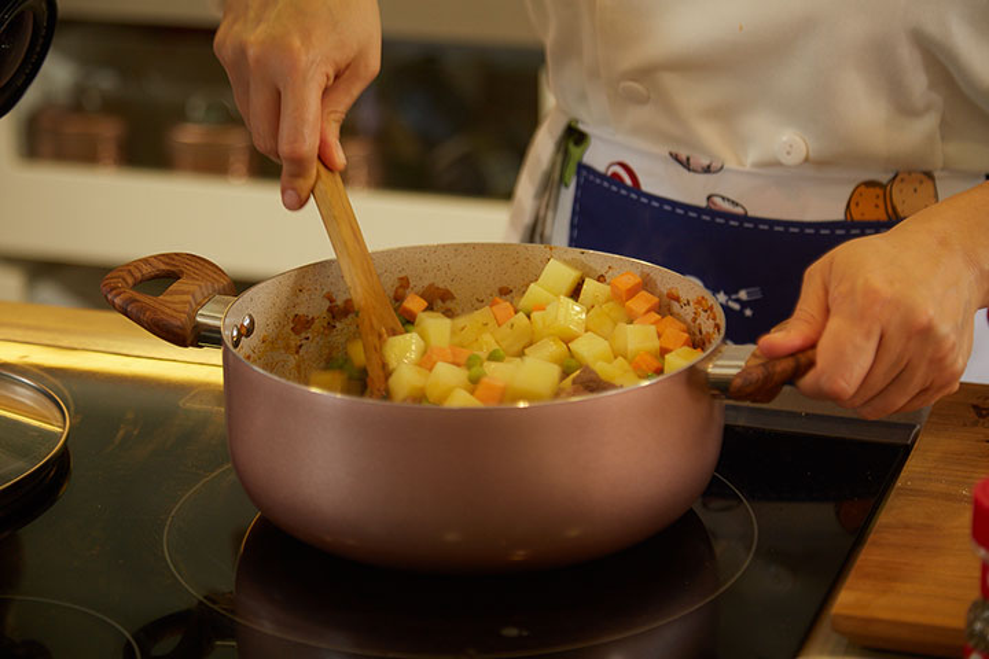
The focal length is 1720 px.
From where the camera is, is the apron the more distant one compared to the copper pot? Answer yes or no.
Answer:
yes
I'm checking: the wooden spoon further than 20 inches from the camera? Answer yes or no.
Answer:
yes
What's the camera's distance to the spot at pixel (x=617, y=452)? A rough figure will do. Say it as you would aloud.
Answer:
thirty-one inches
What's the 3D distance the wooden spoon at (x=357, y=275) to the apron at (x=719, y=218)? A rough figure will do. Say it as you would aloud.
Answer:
twelve inches
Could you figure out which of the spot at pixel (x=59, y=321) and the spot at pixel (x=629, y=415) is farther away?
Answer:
the spot at pixel (x=59, y=321)
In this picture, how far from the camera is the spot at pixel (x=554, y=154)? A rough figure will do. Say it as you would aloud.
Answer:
forty-eight inches
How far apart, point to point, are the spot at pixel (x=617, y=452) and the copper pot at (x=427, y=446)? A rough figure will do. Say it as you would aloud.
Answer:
three inches
